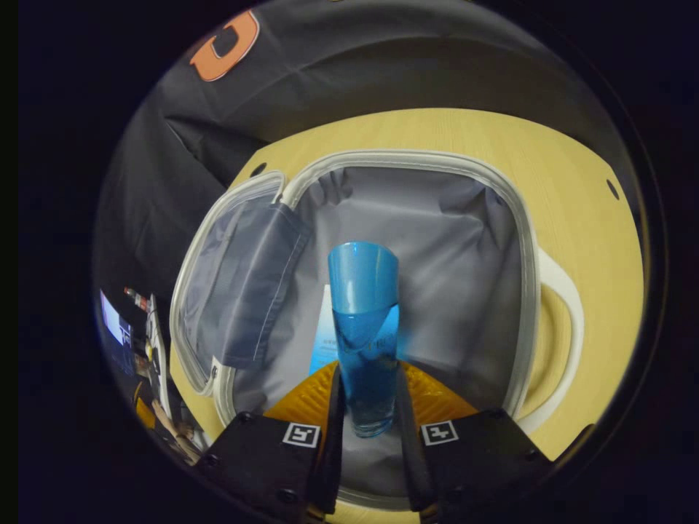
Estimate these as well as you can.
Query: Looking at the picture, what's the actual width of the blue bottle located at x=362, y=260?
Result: 3.2 centimeters, roughly.
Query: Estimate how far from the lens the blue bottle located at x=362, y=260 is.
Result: Roughly 11.8 centimeters.
